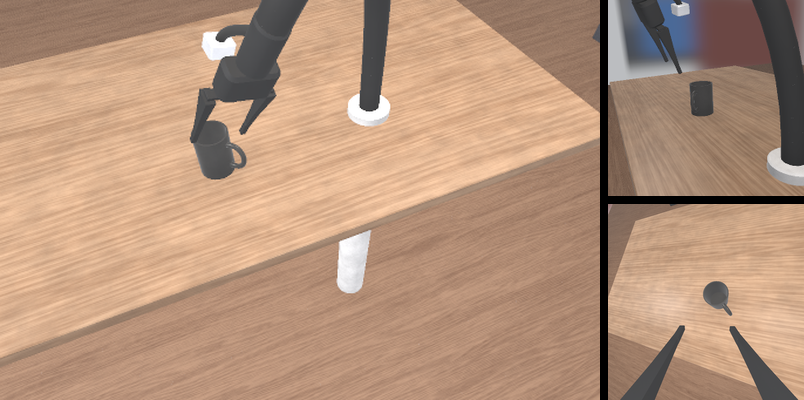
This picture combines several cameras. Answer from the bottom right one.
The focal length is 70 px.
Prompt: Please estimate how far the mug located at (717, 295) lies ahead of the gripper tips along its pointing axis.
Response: ~16.8 centimetres

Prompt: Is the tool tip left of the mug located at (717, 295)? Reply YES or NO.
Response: YES

